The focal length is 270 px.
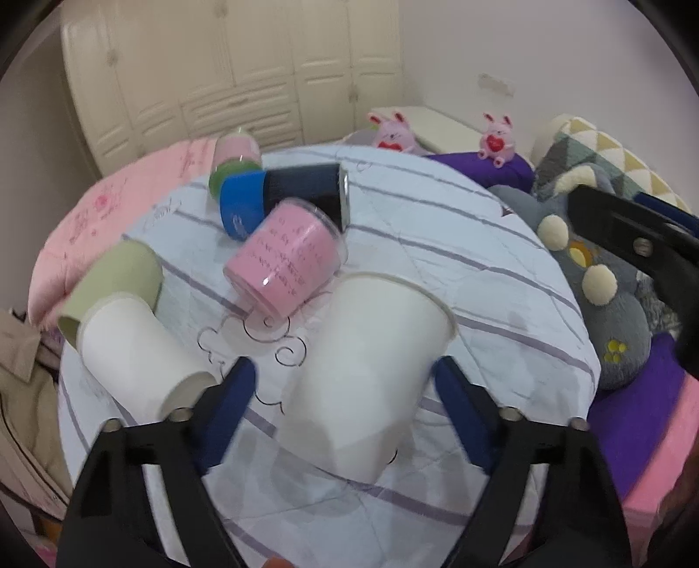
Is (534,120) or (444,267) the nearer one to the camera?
(444,267)

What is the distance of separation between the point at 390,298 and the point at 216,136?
196.8 cm

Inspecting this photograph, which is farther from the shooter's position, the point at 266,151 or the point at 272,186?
the point at 266,151

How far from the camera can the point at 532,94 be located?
67.3 centimetres

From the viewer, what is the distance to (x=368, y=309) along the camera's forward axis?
0.375 feet

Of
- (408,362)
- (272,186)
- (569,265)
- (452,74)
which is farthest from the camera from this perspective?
(452,74)

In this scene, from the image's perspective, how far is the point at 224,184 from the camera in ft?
0.689

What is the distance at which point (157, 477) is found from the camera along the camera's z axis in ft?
0.356

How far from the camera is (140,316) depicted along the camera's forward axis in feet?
0.439

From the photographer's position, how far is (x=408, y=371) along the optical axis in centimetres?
10.6

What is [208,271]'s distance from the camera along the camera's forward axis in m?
0.226

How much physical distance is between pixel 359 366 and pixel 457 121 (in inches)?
63.67

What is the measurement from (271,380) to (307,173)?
6.40 inches

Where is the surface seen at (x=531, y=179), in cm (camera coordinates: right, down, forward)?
(58.1, -33.2, 63.8)

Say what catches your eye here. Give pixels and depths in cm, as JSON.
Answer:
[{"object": "pink cup", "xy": [288, 257], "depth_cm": 16.3}, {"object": "green cup", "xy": [118, 283], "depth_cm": 14.9}, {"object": "pink-green bottle", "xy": [234, 161], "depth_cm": 24.2}, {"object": "white paper cup", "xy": [367, 372], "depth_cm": 10.3}, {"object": "striped quilt", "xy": [459, 244], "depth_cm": 22.5}]

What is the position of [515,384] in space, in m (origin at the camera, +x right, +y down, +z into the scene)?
(0.112, 0.064, 0.140)

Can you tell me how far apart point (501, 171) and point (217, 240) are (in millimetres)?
740

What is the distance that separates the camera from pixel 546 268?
20.1 centimetres
